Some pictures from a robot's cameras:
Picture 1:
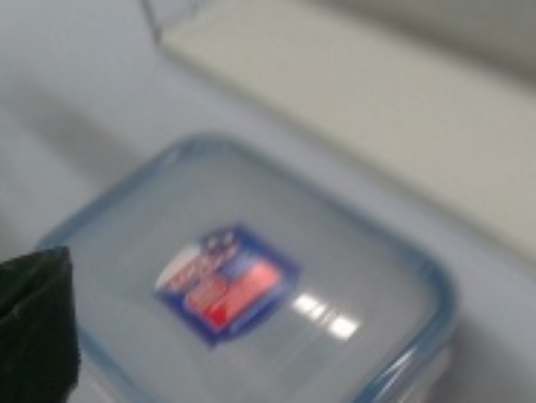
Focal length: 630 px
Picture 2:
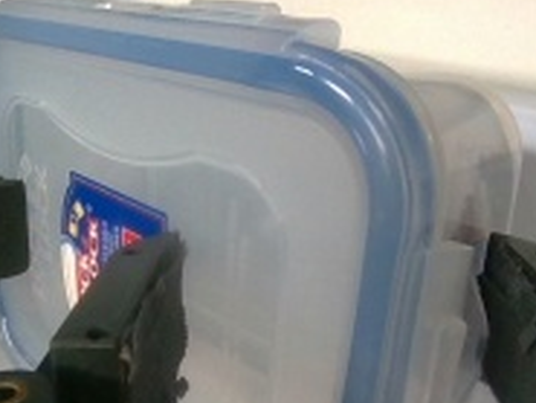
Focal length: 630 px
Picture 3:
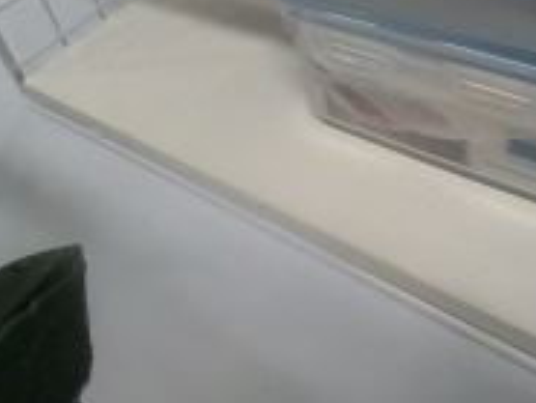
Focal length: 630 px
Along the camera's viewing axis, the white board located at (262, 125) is 238 millimeters out.
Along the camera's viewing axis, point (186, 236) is 225 millimeters out.
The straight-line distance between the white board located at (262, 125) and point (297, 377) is 99 millimeters.
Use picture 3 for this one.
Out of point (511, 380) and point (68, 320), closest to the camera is point (68, 320).
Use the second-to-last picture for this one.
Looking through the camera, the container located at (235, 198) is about 87 millimeters away.
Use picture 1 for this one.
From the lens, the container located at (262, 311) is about 178 millimeters away.
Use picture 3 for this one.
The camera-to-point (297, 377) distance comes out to 177 millimeters.
